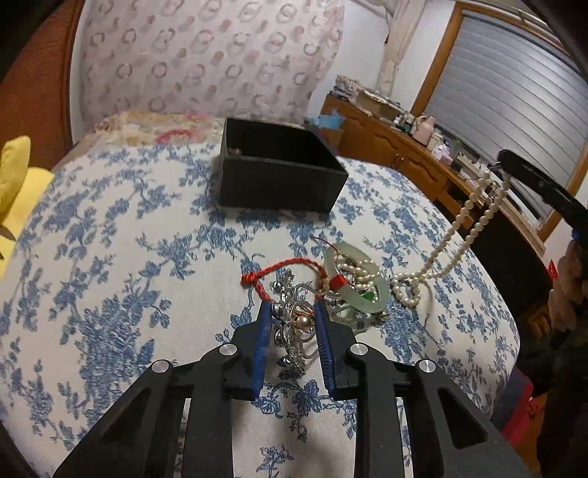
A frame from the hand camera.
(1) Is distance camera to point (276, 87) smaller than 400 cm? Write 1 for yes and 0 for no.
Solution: 1
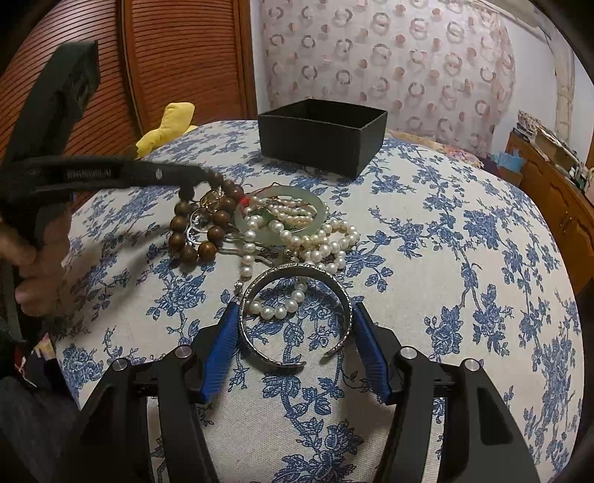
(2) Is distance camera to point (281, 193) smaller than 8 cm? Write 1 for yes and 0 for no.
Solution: 0
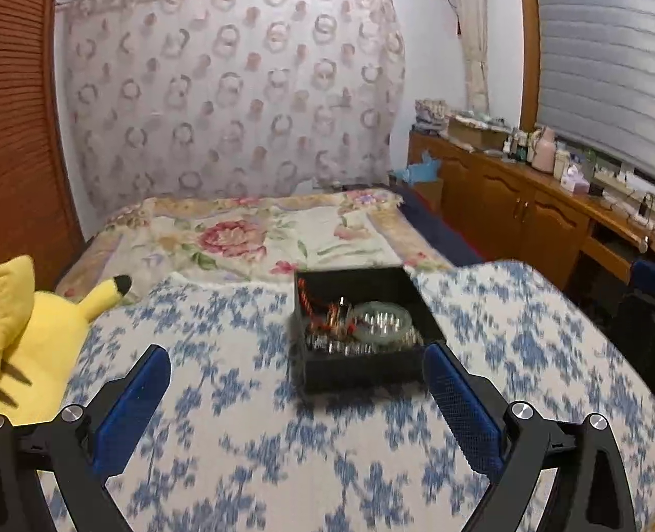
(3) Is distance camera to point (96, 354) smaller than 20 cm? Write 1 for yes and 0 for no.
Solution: 0
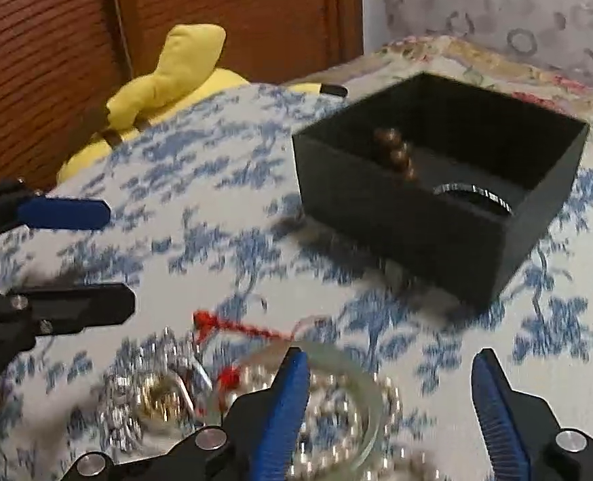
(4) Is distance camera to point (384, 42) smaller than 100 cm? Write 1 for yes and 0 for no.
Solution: 0
